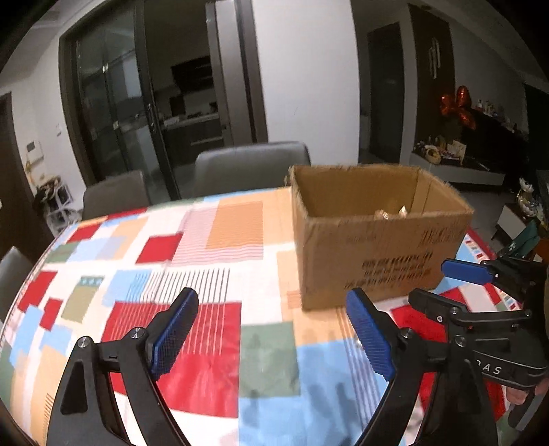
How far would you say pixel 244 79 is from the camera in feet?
3.318

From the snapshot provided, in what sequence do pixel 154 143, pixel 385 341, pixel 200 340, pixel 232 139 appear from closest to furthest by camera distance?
pixel 385 341, pixel 200 340, pixel 154 143, pixel 232 139

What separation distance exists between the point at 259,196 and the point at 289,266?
26.0 centimetres

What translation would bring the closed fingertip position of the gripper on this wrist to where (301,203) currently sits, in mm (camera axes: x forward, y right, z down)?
(76, 29, -64)

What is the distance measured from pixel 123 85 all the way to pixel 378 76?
3114 mm

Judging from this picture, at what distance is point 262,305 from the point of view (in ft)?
0.961

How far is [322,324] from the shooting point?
0.258 metres

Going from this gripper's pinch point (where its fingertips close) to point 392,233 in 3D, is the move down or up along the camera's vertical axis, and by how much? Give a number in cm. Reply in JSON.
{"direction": "up", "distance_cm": 3.5}

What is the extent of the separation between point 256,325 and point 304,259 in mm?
125

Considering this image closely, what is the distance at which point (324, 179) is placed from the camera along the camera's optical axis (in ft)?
0.997

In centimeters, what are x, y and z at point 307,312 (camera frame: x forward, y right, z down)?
(27.6, 4.9, 10.9)

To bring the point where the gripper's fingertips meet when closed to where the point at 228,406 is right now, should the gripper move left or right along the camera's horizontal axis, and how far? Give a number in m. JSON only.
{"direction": "left", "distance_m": 0.050}

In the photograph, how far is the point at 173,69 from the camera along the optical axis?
2277mm

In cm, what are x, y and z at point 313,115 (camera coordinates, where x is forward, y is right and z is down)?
(110.6, 24.7, -70.6)

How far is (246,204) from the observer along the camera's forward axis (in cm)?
52.6

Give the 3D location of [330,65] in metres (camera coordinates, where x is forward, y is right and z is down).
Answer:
(0.901, 0.337, -0.974)

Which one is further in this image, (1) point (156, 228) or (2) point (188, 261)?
(1) point (156, 228)

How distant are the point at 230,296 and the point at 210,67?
3443 mm

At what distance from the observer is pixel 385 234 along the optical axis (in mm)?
188

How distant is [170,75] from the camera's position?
90.62 inches

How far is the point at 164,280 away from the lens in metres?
0.343

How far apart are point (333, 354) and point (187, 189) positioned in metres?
2.495

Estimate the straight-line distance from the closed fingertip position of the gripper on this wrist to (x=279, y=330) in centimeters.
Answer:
15.9

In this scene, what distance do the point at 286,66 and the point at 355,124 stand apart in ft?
1.835

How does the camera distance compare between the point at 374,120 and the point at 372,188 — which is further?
the point at 374,120

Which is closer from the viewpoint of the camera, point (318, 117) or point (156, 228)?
point (156, 228)

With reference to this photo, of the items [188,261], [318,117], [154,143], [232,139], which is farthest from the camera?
[232,139]
